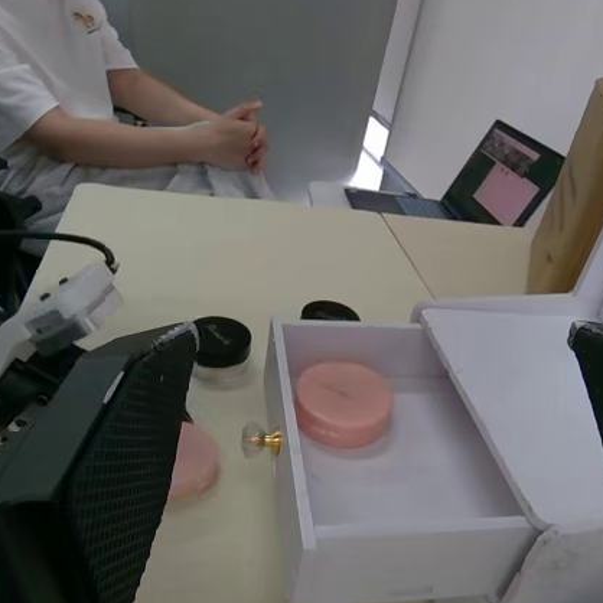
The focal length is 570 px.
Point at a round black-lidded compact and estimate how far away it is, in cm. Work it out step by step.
Position in the image: (325, 307)
Edges: (303, 309), (355, 311)
Apparent size = sqrt((355 - 303)^2 + (311 - 309)^2) = 52 px
Physical size ≈ 4.4 cm
Distance = focal length * physical size / apparent size = 570 * 4.4 / 52 = 48.2 cm
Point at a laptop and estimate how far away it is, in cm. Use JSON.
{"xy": [511, 173], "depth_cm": 111.3}
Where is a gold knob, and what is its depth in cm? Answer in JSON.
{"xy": [257, 440], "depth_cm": 26.6}
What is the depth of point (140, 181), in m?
0.997
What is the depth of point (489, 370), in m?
0.301
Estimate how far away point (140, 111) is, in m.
1.146
